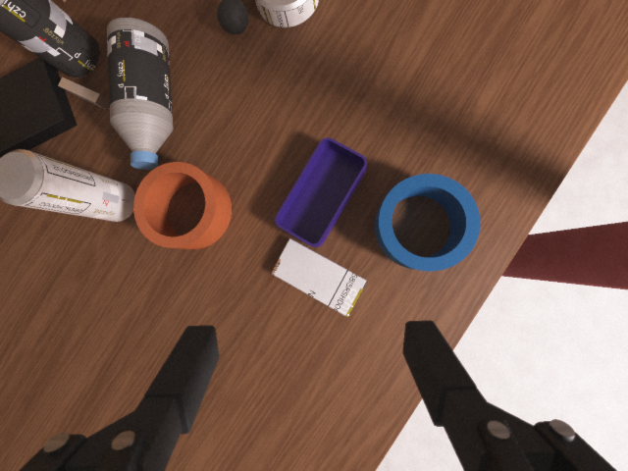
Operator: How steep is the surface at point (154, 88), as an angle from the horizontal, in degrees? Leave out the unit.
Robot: 59
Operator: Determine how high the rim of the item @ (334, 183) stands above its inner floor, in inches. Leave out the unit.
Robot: 1
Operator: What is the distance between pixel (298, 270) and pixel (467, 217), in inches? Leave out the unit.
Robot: 8
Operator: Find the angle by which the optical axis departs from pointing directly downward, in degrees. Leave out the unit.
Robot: 8
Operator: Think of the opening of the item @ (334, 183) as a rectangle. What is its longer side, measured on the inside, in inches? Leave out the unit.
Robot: 5
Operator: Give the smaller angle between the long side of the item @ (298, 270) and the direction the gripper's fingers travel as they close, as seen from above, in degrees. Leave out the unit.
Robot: 30
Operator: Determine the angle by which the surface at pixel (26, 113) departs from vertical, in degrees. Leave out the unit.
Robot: 90
